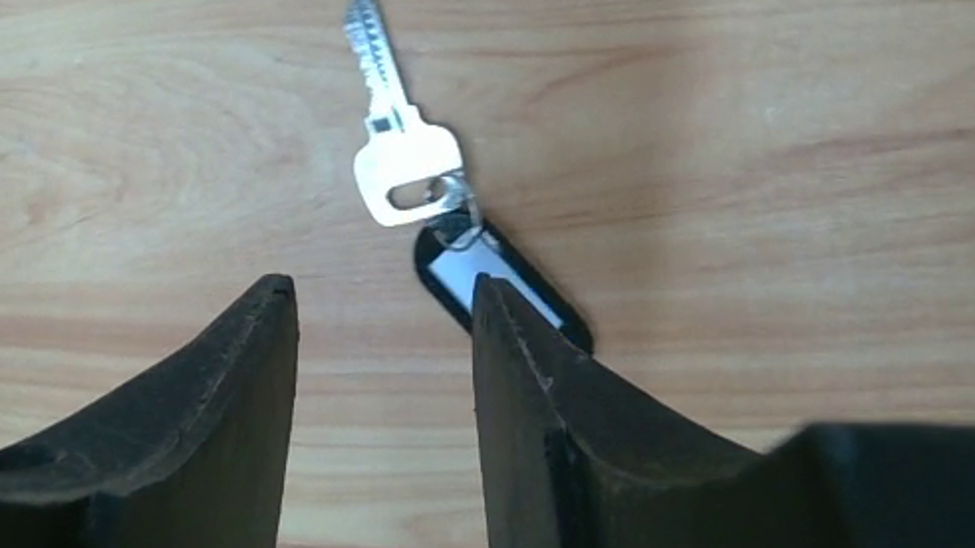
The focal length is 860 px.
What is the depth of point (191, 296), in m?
0.217
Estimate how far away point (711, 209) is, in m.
0.177
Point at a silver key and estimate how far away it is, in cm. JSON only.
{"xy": [414, 153], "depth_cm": 19.2}
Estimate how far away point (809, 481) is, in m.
0.035
